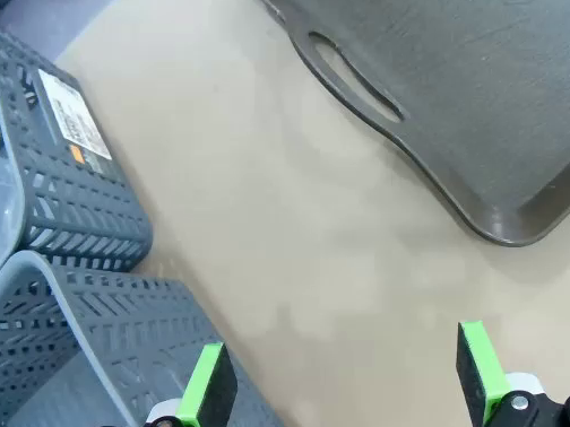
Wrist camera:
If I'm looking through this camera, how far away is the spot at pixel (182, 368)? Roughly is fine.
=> 19 cm
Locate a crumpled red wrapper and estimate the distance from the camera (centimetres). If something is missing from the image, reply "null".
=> null
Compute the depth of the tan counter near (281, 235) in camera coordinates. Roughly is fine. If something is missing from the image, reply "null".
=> 26 cm
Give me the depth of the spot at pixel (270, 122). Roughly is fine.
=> 27 cm
